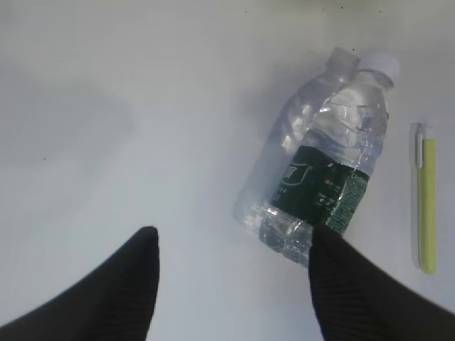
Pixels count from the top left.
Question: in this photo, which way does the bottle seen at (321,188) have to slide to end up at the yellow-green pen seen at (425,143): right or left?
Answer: right

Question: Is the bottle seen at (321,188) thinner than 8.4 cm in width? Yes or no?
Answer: yes

